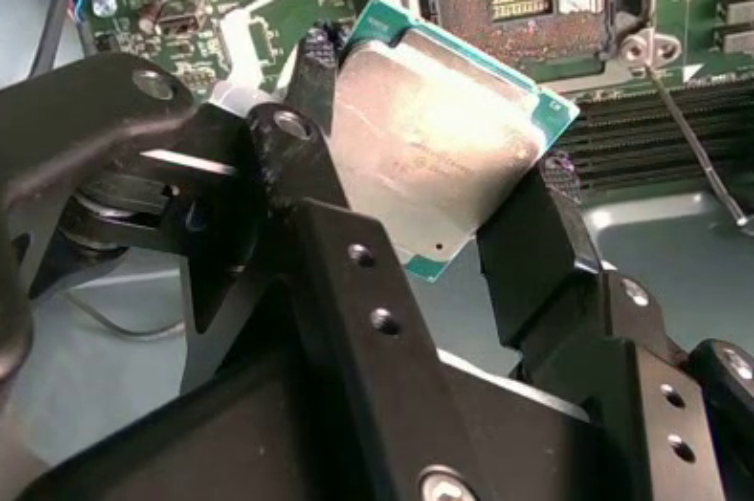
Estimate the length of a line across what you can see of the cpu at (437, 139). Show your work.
True size ~ 4.0 cm
Endpoints: (347, 61), (503, 196)
Size in the image = sqrt((503 - 347)**2 + (196 - 61)**2) = 206 px
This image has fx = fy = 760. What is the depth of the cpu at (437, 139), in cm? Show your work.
Depth = focal length * true size / size in the image = 760 * 4.0 / 206 = 14.8 cm
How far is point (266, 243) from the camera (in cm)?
9.9
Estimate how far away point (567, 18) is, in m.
0.24
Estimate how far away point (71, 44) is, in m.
0.27
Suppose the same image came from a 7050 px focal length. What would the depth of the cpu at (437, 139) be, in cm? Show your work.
Depth = focal length * true size / size in the image = 7050 * 4.0 / 206 = 136.9 cm
